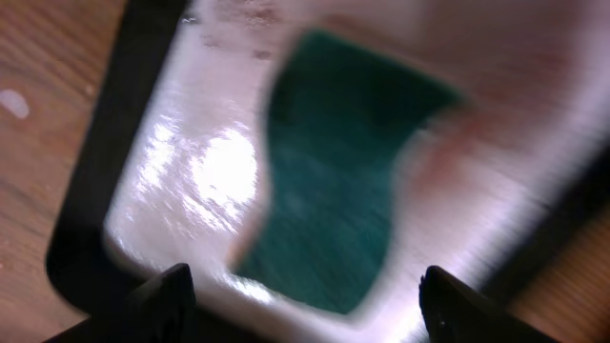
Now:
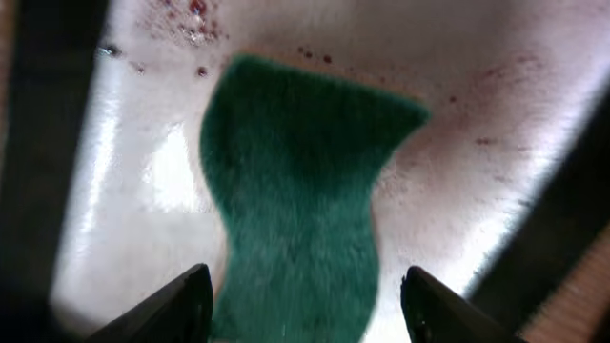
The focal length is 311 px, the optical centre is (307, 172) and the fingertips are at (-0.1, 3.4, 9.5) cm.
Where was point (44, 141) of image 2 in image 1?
[131, 84]
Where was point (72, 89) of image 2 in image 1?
[157, 42]
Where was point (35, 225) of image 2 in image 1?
[111, 153]
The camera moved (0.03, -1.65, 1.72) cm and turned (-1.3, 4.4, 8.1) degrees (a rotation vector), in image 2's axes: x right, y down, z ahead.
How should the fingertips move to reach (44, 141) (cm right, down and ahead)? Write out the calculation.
In image 1: (131, 84)
Lens distortion: small
Corrected for the turn = (131, 84) rotated by (1.3, -4.4, -8.1) degrees = (85, 101)
Shift in x = 85 - 44 = 41 px
Pixels from centre = 85 - 307 = -222 px
Depth = (focal length · move right - pixels from centre · move ahead) / shift = (311 · 0.03 - (-222) · 1.72) / 41 = (9.33 - (-381.84)) / 41 = 391.17 / 41 = 9.5 cm
Right of the camera = (x - centre x) · depth / focal length = (44 - 307) · 9.5 / 311 = -8.0 cm
Down from the camera = (y - centre y) · depth / focal length = (141 - 172) · 9.5 / 311 = -0.9 cm
Offset = (right, down, depth) - fingertips = (-8.0, -0.9, 9.5) - (-0.1, 3.4, 9.5) = (-7.9, -4.3, 0.0) cm
Between the fingers? no
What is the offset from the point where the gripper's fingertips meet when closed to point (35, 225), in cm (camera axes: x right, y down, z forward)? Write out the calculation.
In image 1: (111, 153)
Lens distortion: small
Corrected for the turn = (111, 153) rotated by (1.3, -4.4, -8.1) degrees = (74, 176)
Shift in y = 176 - 225 = -49 px
Pixels from centre = 176 - 172 = 4 px
Depth = (focal length · move down - pixels from centre · move ahead) / shift = (311 · (-1.65) - 4 · 1.72) / (-49) = (-513.15 - 6.88) / (-49) = -520.03 / (-49) = 10.6 cm
Right of the camera = (x - centre x) · depth / focal length = (35 - 307) · 10.6 / 311 = -9.3 cm
Down from the camera = (y - centre y) · depth / focal length = (225 - 172) · 10.6 / 311 = 1.8 cm
Offset = (right, down, depth) - fingertips = (-9.3, 1.8, 10.6) - (-0.1, 3.4, 9.5) = (-9.2, -1.6, 1.1) cm
Between the fingers? no
